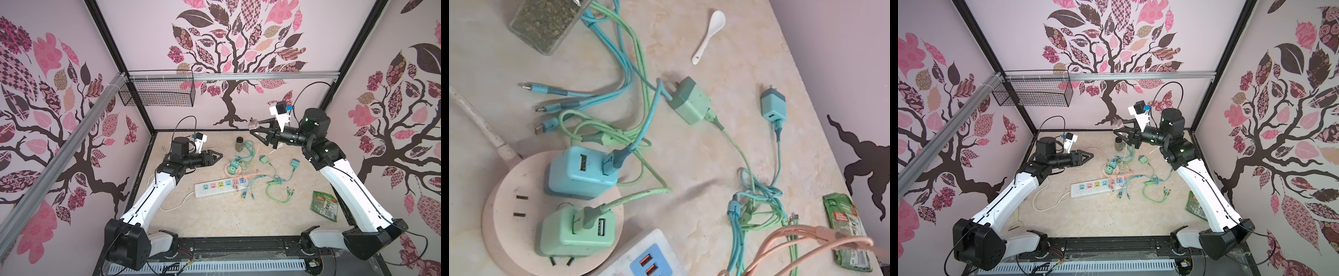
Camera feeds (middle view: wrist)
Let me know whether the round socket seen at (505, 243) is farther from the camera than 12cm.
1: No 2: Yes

2: Yes

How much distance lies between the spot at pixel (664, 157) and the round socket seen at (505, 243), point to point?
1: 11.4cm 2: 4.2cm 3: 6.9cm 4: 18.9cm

4: 18.9cm

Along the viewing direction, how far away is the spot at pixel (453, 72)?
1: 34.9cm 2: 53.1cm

1: 34.9cm

